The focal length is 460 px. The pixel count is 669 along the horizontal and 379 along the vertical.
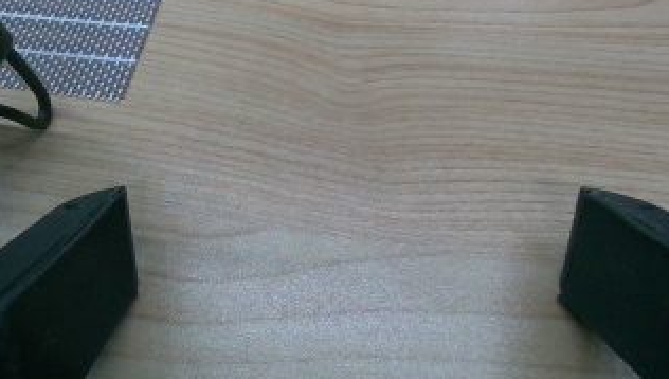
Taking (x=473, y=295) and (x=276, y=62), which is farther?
(x=276, y=62)

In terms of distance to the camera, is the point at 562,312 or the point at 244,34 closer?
the point at 562,312

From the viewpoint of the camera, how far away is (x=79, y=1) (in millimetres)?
129

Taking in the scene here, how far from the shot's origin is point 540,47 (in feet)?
0.428

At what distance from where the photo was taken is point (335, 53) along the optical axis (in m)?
0.126

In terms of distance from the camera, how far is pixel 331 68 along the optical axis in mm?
124

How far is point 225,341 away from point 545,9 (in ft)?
0.416

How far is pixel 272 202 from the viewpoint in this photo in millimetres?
106

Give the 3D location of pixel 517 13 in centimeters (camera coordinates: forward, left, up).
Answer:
(13.6, -5.3, 5.1)

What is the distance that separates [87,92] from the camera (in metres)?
0.116

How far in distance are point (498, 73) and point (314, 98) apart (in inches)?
1.99

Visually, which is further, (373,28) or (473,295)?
(373,28)

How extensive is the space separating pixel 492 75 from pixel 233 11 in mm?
75

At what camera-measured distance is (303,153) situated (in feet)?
0.367

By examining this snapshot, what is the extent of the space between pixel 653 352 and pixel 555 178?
0.051m

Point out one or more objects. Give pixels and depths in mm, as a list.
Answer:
- worktop [411, 81]: 123 mm

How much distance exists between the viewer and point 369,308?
0.319 ft

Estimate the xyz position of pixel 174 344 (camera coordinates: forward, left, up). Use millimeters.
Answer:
(92, 32, -31)
